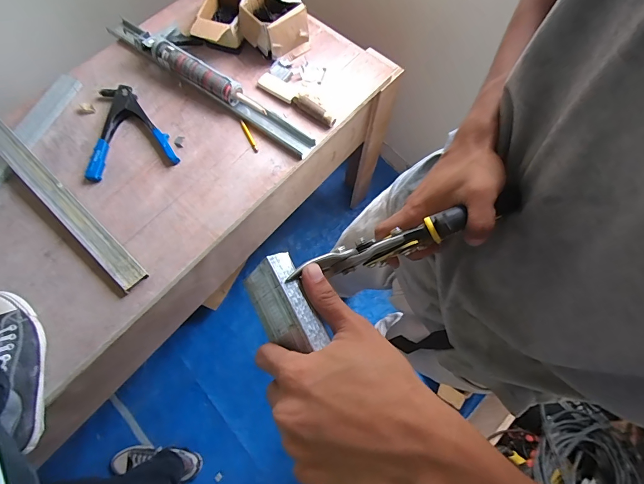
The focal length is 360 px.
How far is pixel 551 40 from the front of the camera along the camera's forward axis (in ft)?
0.884

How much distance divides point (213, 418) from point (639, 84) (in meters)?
1.378

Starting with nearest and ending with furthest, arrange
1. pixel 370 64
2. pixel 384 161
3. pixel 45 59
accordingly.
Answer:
pixel 370 64
pixel 45 59
pixel 384 161

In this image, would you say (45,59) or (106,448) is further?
(106,448)

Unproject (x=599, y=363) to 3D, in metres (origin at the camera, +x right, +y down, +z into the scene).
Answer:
(0.216, 0.094, 0.279)

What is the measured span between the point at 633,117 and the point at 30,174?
97.7cm

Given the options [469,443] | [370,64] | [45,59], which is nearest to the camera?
[469,443]

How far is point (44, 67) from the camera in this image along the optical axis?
44.92 inches

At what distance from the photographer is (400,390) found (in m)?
0.211

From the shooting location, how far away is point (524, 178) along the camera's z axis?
12.35 inches

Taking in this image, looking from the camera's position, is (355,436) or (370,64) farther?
(370,64)

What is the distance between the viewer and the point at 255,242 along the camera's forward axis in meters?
0.952

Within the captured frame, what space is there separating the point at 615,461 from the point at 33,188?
1596 mm

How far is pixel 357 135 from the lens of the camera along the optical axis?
1.020 meters

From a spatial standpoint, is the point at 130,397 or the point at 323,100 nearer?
the point at 323,100

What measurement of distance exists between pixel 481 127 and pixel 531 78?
0.054 metres

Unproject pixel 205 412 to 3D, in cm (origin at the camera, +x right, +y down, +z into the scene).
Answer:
(-41.0, 59.9, 125.6)

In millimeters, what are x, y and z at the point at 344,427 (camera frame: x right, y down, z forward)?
(13, 105, 201)

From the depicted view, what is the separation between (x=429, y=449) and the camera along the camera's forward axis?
7.58 inches

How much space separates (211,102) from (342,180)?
2.393 ft

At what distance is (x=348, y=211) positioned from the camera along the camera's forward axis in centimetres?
154.0

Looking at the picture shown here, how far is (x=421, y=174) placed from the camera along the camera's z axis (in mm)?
499

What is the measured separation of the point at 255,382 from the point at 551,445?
91.0cm
